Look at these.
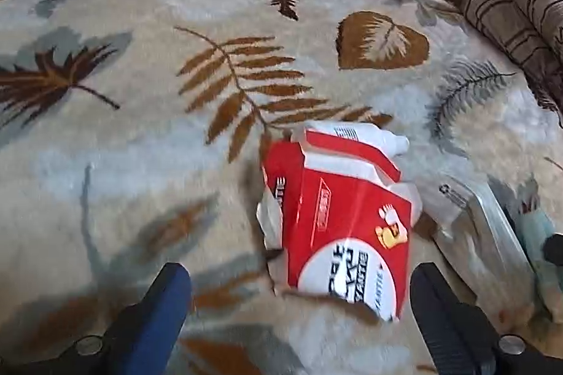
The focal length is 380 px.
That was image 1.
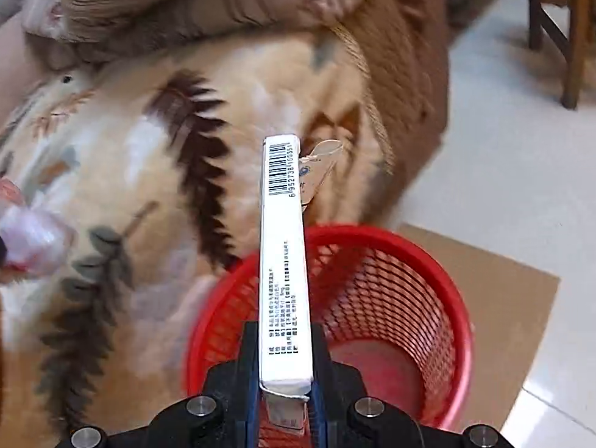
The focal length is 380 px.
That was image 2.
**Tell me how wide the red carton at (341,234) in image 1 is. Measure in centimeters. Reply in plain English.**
About 8 cm.

